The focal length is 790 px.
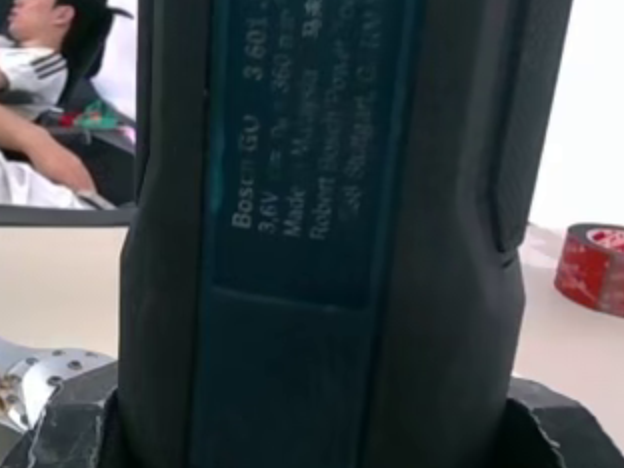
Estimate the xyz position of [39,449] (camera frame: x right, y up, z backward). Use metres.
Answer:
(-0.024, -0.019, -0.066)

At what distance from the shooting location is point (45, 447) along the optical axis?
66 millimetres

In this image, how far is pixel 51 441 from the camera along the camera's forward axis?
0.067m

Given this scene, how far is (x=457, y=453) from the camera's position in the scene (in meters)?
0.068

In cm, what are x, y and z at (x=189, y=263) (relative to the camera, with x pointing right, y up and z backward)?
(-1.0, -0.3, -6.3)

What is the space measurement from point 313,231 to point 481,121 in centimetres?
1.5

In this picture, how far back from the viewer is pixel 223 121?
6.0cm

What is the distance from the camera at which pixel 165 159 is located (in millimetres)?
62

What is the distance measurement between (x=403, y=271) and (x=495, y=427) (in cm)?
2.2

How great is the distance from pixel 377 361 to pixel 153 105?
0.027 m

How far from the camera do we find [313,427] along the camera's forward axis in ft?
0.208

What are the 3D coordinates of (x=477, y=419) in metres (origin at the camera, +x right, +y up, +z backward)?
(0.014, -0.016, -0.069)

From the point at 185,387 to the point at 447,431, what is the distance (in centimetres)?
2.3

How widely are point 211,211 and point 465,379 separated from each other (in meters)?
0.025

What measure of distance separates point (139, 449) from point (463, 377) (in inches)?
1.18

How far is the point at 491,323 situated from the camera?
0.065 metres

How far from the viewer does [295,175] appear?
2.36 inches

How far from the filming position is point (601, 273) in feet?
2.114
